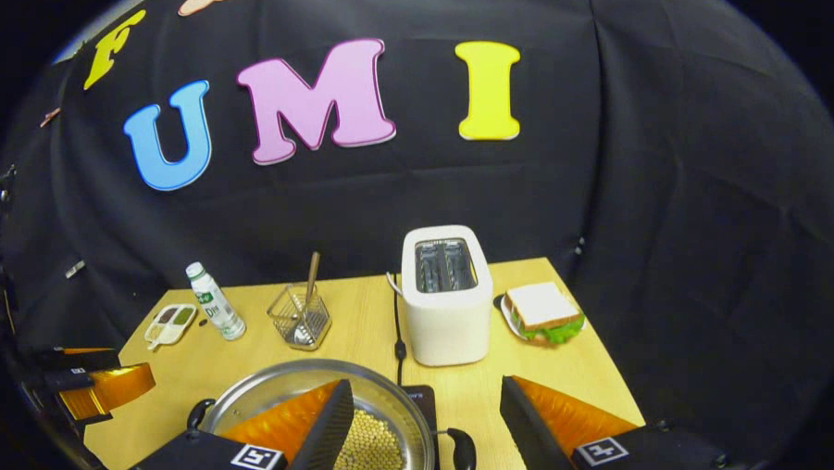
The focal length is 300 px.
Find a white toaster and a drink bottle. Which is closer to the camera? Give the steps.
White toaster: at (443, 295), depth ≈ 39.0 cm
Drink bottle: at (216, 301), depth ≈ 50.2 cm
Depths: 39.0 < 50.2
Closer: white toaster
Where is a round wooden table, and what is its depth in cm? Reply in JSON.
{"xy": [561, 358], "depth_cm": 43.2}
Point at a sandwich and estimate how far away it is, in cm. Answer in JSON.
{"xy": [541, 312], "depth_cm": 47.1}
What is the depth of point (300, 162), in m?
0.678
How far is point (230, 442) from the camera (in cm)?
6.4
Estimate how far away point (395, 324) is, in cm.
57.2
